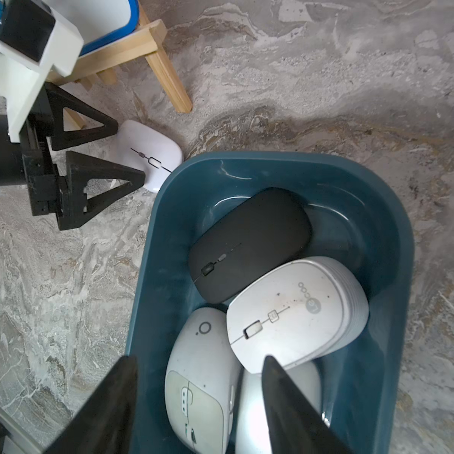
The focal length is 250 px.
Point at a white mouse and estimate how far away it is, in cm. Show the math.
Pixel: (294, 310)
Edges: (228, 338), (361, 287)
Size in pixels = √((361 − 228)² + (338 − 287)²) = 142 px
Real size ≈ 10.0 cm
Depth = focal length × real size / size in pixels = 250 × 10.0 / 142 = 17.6 cm
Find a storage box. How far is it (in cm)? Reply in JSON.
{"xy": [401, 235], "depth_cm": 13.0}
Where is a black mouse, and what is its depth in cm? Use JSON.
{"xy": [251, 243], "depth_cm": 21.0}
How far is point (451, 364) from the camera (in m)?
0.160
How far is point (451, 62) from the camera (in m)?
0.177
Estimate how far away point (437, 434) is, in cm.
15.9
